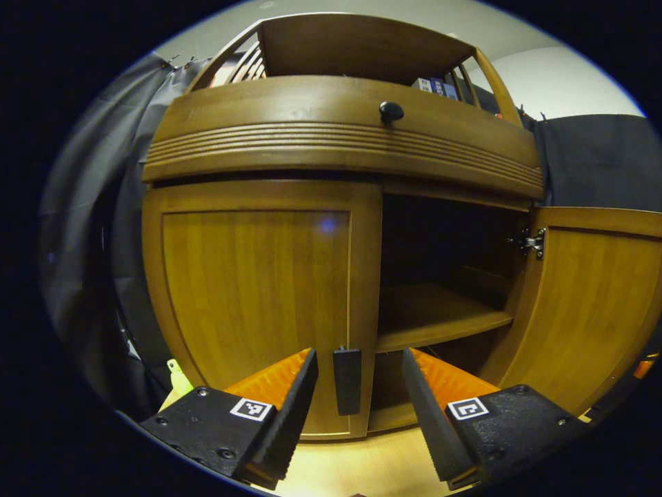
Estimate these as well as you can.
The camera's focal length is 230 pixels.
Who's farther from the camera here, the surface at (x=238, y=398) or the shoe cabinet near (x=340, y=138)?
The shoe cabinet near (x=340, y=138)
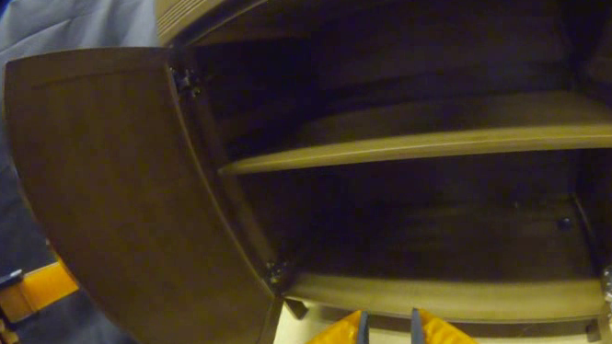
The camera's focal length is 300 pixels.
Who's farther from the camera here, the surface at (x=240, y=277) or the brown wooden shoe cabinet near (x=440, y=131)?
The surface at (x=240, y=277)
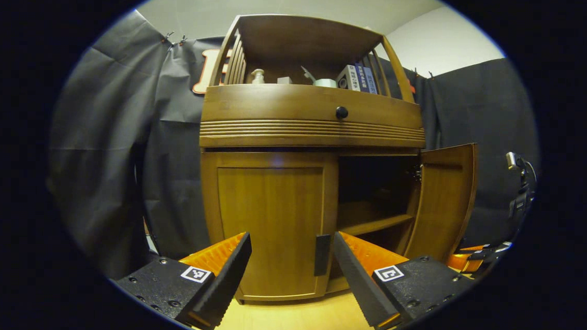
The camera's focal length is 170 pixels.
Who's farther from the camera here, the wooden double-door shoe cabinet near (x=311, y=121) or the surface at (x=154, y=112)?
The surface at (x=154, y=112)
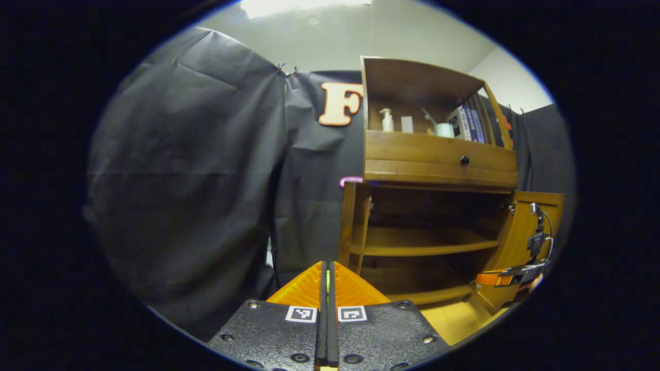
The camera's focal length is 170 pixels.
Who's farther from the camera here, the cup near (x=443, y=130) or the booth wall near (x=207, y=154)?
The cup
